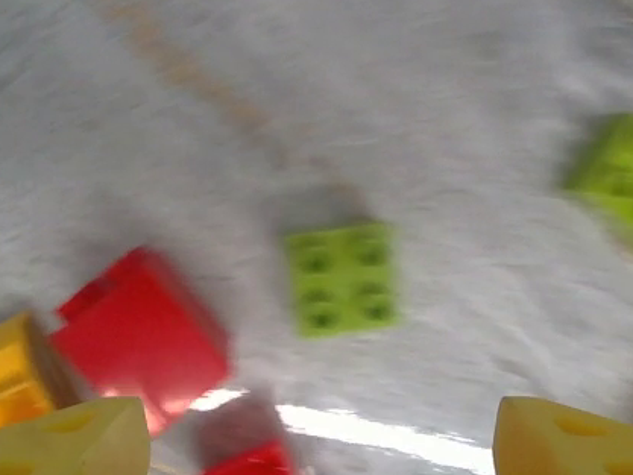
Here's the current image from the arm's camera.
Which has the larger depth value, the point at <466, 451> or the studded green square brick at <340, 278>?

The point at <466, 451>

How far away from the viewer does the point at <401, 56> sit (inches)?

7.4in

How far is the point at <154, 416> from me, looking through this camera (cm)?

16.4cm

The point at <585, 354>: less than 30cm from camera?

Yes

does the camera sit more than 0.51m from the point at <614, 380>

No

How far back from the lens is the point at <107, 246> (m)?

0.184m

